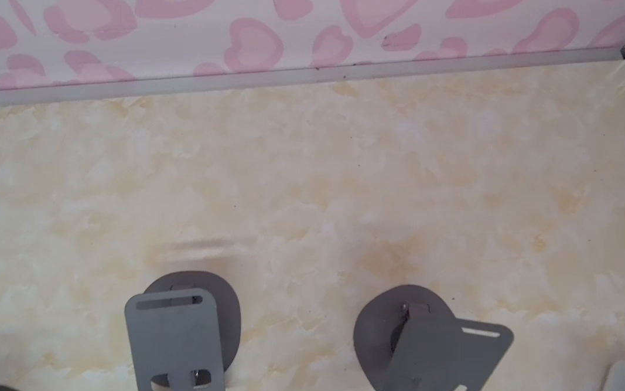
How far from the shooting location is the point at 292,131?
14.59 inches

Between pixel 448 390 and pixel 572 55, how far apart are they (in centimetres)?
37.5

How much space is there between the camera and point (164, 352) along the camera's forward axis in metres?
0.248

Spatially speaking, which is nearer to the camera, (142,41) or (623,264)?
(623,264)

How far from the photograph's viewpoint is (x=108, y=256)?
12.17 inches

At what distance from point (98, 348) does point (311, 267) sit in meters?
0.173

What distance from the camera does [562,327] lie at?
30.7 centimetres

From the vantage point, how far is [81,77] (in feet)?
1.303

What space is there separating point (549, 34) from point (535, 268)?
0.239 m

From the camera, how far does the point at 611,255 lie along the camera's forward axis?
1.101 feet

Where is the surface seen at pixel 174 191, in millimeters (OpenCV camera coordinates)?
(-120, -1, 337)

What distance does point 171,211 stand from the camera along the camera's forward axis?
32.9 cm

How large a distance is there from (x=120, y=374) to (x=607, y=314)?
1.236 ft

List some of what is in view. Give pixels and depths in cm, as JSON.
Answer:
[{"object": "grey phone stand", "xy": [434, 361], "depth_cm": 21.6}]

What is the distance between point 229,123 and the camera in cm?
37.0

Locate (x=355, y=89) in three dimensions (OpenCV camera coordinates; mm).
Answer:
(40, -92, 394)
